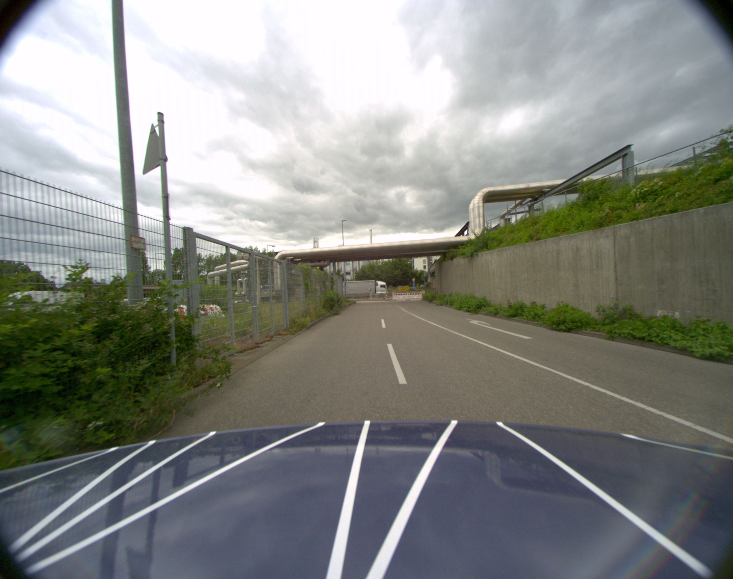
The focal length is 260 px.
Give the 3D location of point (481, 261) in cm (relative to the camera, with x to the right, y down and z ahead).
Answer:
(738, -202, 1671)

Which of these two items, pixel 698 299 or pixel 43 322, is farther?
pixel 698 299

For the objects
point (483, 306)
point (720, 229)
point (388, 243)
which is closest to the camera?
point (720, 229)

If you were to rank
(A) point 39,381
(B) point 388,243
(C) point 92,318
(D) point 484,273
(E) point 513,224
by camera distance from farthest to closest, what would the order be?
(B) point 388,243
(E) point 513,224
(D) point 484,273
(C) point 92,318
(A) point 39,381

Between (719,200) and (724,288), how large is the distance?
9.04 ft

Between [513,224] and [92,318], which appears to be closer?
[92,318]

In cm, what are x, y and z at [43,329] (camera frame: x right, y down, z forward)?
(-322, 37, 256)

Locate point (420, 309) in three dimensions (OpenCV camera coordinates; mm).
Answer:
(3913, 1269, 19173)

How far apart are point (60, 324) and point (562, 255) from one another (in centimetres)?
1318

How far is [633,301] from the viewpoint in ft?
25.2

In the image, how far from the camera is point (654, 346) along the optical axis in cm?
602

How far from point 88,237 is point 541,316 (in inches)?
477

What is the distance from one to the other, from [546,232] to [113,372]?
16.7 m

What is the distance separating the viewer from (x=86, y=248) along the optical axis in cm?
294

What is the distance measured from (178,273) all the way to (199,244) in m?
0.82

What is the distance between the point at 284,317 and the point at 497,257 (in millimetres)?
12145

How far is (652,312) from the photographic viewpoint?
7216 mm

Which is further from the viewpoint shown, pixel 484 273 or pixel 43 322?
pixel 484 273

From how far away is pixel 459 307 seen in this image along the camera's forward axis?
16.7 meters

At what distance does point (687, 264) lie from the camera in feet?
21.1

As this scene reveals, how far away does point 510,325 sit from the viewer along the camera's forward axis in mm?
10932

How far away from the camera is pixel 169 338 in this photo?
131 inches

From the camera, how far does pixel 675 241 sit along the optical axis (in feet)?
21.8
